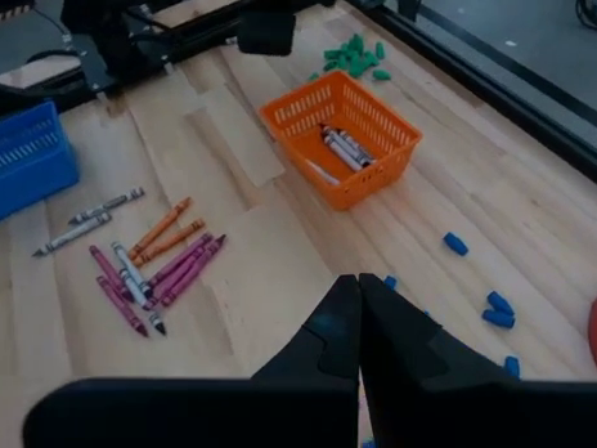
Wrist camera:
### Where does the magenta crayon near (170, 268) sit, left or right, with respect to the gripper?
left

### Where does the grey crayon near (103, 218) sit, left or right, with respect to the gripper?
left

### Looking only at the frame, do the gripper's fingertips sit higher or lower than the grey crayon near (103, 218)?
lower

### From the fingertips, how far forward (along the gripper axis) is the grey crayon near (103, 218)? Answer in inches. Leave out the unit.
13.7

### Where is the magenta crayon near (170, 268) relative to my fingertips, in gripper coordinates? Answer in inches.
6.2 left, 5.5 down, 11.1 forward

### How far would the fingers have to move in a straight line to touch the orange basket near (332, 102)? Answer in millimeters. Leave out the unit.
433

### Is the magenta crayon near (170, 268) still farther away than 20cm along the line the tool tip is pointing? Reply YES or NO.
YES

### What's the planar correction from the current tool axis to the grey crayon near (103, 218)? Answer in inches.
9.9 left, 4.4 down

